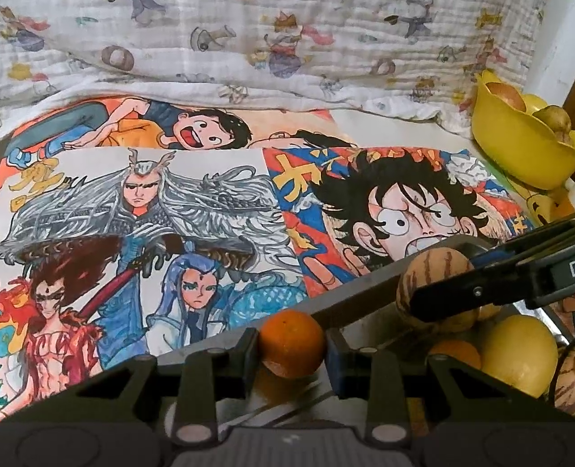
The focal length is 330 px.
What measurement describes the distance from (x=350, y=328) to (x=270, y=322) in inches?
2.64

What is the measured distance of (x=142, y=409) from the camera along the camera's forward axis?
0.07 meters

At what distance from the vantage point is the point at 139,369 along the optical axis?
83mm

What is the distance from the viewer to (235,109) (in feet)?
1.16

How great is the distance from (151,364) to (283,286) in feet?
0.42

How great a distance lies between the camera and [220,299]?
19.2cm

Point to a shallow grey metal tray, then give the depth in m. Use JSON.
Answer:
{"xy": [360, 300], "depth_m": 0.200}

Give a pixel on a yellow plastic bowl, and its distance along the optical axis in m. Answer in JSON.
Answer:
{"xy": [513, 147], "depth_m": 0.340}

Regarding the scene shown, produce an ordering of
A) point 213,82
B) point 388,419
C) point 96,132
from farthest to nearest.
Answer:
point 213,82 → point 96,132 → point 388,419

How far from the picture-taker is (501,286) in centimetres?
11.9

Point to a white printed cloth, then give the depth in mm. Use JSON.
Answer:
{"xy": [244, 22], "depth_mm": 293}

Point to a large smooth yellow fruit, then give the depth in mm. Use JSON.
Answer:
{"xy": [520, 353], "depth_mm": 141}

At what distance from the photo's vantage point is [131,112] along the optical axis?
30.7 centimetres

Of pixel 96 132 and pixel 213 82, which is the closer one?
pixel 96 132

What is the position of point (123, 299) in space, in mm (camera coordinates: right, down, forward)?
(-96, 37, 174)

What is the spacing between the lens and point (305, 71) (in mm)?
356

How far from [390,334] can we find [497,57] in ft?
1.57

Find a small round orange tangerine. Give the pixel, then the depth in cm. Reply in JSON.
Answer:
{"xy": [292, 342], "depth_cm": 14.0}

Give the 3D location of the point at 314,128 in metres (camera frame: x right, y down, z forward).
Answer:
(0.030, -0.120, 0.365)

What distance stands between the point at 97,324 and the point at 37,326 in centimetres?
4.1

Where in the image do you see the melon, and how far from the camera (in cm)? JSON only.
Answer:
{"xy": [434, 268], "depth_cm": 17.3}

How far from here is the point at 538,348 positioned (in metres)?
0.14

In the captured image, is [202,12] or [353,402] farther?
[202,12]
